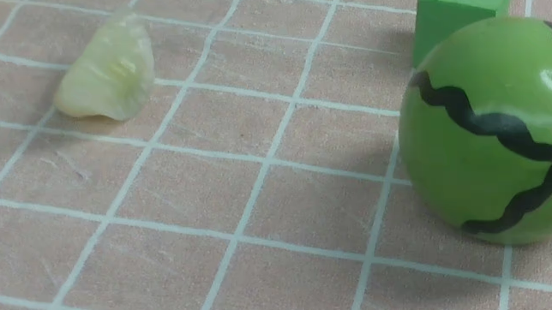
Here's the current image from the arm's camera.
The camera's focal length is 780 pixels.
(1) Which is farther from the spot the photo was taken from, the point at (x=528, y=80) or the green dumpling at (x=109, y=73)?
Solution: I think the green dumpling at (x=109, y=73).
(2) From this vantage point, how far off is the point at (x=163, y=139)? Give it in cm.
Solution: I'd estimate 32.6 cm.
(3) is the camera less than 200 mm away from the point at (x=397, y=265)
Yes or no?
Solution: no
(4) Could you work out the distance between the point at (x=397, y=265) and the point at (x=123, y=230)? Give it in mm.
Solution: Close to 100 mm.
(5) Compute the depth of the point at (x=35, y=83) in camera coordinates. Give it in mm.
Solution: Its depth is about 358 mm.
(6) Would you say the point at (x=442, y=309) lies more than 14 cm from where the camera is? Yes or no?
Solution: yes
